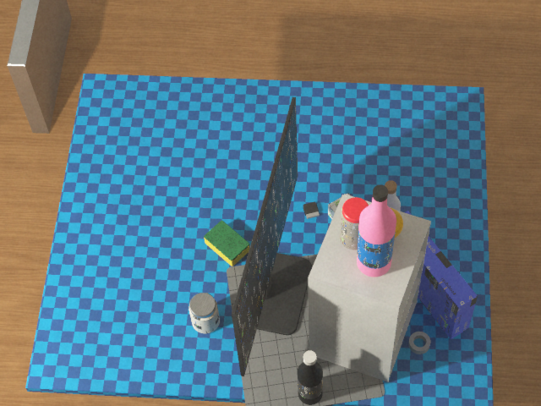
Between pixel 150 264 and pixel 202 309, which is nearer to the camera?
pixel 202 309

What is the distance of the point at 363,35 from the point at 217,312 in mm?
1863

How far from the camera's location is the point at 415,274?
2.678 meters

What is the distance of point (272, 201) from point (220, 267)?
1.397ft

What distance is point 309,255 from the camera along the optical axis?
9.955ft

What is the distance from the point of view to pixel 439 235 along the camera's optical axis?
3050 mm

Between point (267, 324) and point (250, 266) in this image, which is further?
point (267, 324)

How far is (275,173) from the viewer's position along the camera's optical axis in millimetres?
2630

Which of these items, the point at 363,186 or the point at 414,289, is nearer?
the point at 414,289

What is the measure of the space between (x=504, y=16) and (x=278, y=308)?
200.3cm

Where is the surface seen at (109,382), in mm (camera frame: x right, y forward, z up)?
(-399, 2874, -445)

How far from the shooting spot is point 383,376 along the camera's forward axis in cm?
283.0

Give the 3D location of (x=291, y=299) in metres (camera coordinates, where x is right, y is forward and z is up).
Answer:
(0.053, 2.959, -0.245)

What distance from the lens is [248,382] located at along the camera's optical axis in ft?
9.380

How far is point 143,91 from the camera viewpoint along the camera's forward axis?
10.887 feet

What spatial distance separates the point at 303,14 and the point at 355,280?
216.7 cm

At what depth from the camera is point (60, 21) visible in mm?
4344
